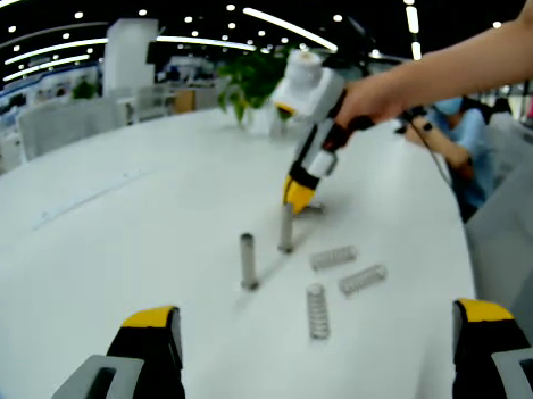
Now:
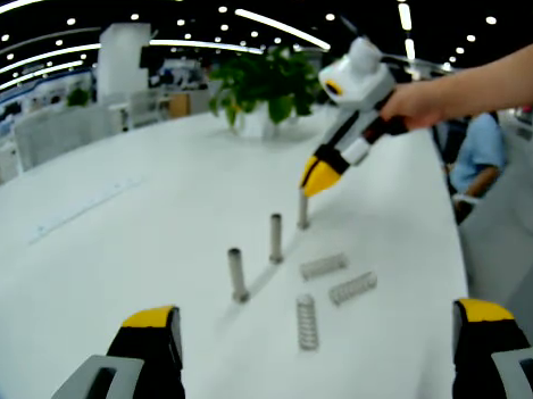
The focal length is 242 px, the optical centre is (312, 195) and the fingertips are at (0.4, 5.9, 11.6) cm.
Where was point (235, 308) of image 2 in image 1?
[245, 297]
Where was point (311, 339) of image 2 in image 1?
[321, 328]
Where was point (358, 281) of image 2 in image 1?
[368, 273]
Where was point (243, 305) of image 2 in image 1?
[253, 293]
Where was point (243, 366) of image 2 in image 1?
[252, 355]
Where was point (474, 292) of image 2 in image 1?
[481, 287]
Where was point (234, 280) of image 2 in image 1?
[244, 267]
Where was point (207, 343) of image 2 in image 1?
[214, 332]
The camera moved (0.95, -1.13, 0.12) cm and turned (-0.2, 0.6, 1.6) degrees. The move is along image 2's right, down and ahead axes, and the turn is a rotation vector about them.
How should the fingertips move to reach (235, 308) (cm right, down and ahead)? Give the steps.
In image 1: (245, 297)
Lens distortion: too large to triangulate
Depth ≈ 19.5 cm
Right of the camera ≈ -7.0 cm
Down from the camera ≈ 10.2 cm
From the fingertips = (right, down, depth) - fingertips = (-7.0, 10.2, 19.5) - (0.4, 5.9, 11.6) = (-7.4, 4.3, 7.9) cm
Would closing now pinch that exact spot? no
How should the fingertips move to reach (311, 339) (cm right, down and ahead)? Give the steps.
In image 1: (321, 328)
Lens distortion: too large to triangulate
Depth ≈ 17.5 cm
Right of the camera ≈ -0.1 cm
Down from the camera ≈ 11.9 cm
From the fingertips = (right, down, depth) - fingertips = (-0.1, 11.9, 17.5) - (0.4, 5.9, 11.6) = (-0.5, 6.0, 5.9) cm
Would closing now pinch that exact spot? no
